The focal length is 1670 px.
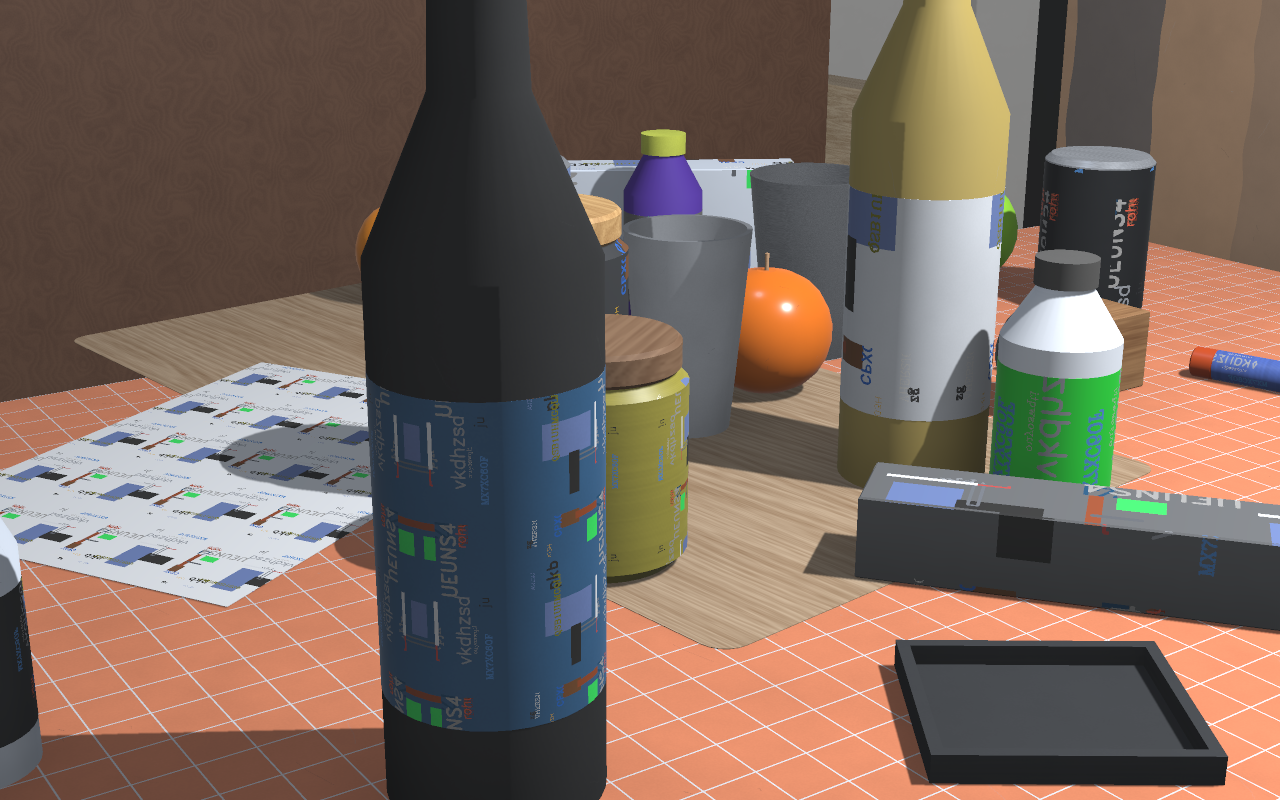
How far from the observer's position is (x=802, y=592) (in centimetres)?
72.7

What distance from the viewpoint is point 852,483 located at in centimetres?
85.2

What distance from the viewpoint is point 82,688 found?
2.107 ft

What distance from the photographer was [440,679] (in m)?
0.529

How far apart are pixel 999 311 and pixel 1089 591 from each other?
49.0cm

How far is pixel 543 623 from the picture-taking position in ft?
1.724

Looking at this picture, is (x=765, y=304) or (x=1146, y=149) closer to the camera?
(x=765, y=304)

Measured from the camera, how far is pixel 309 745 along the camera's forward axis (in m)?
0.602

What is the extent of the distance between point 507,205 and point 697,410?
43.2 centimetres

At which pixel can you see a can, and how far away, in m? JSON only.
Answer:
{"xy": [1101, 213], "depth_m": 1.126}

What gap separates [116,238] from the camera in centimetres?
133.3

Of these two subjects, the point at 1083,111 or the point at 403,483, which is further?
the point at 1083,111

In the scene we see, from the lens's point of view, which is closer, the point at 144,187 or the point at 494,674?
the point at 494,674

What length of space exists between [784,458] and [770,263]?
196 mm

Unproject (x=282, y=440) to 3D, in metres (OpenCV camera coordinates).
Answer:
(-0.195, 0.022, 0.912)

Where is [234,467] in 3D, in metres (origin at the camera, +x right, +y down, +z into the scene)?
(-0.211, 0.035, 0.872)

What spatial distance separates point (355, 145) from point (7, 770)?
92.3 centimetres

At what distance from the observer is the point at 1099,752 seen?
57.7 centimetres
